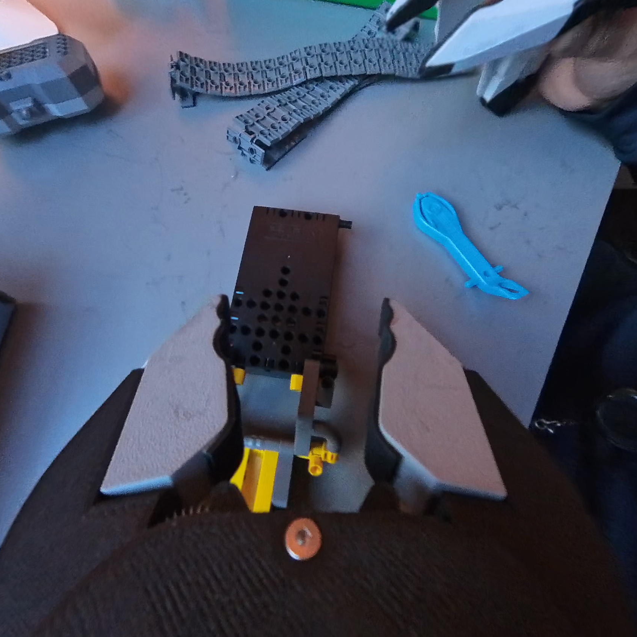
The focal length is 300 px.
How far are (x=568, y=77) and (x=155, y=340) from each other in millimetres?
341

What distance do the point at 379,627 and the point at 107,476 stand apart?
0.06 metres

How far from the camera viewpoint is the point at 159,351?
94 millimetres

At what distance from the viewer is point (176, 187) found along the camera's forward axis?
23.0 centimetres

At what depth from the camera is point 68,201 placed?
22.3 centimetres

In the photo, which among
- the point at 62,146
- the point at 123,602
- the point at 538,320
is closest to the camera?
the point at 123,602

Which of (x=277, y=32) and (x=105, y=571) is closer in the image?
(x=105, y=571)

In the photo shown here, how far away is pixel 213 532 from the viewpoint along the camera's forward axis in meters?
0.05

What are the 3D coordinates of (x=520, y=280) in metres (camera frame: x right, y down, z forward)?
(0.137, -0.025, 0.214)

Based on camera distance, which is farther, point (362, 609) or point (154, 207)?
point (154, 207)

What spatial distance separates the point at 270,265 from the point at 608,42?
23.4 centimetres

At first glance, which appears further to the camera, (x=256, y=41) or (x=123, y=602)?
(x=256, y=41)

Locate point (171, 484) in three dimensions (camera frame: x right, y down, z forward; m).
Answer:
(-0.030, 0.034, 0.059)

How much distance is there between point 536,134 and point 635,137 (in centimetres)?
6.3

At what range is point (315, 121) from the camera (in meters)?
0.26

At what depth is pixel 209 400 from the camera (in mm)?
78

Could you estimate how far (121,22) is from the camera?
29.1cm

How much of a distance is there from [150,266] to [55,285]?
6.4 centimetres

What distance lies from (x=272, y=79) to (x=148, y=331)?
230 millimetres

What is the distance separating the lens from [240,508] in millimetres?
56

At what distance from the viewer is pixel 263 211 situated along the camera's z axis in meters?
0.20

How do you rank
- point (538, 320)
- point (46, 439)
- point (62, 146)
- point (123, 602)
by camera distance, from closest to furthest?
point (123, 602), point (46, 439), point (538, 320), point (62, 146)

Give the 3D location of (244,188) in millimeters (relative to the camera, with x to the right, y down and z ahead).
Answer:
(-57, -99, 232)
